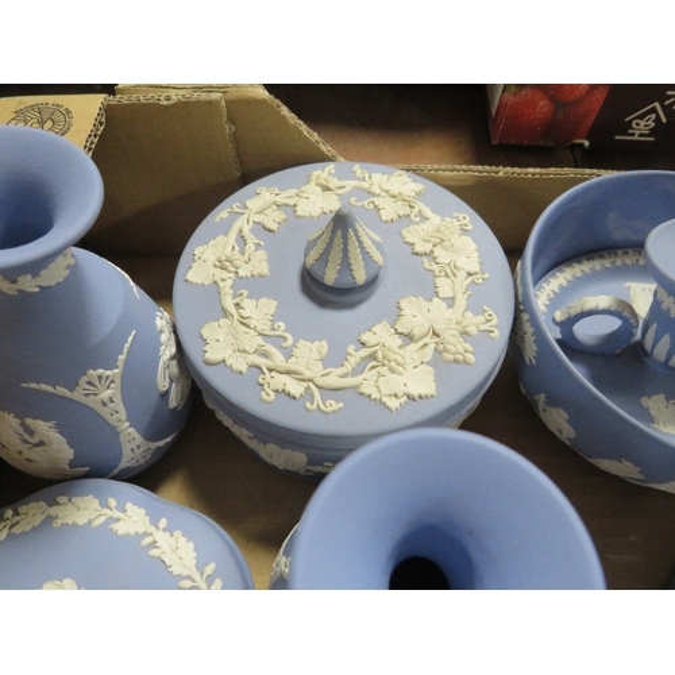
To fit around the round lid near 344,303, the fingers should spread 0.123 m.
For the pointed lid finial, the width is 0.028 m.
From the camera's viewpoint, the closer of the round lid near 344,303 and the blue jasperware vase near 438,523 is the blue jasperware vase.
The scene depth at the pointed lid finial is 0.336 m.
